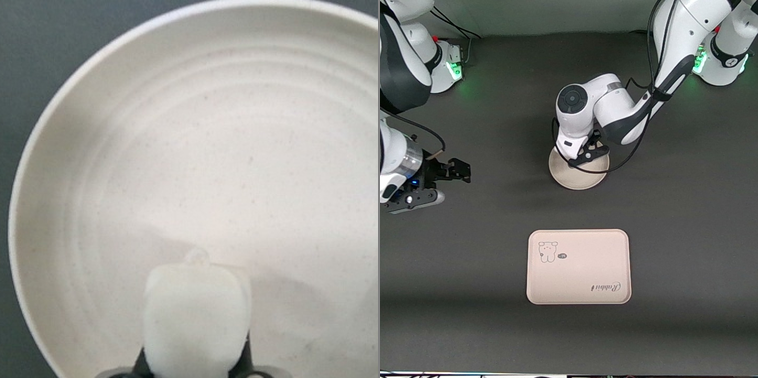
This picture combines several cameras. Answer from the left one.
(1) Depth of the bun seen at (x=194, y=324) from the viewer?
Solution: approx. 5.0 inches
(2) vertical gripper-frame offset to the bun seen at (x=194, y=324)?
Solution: up 1.2 inches
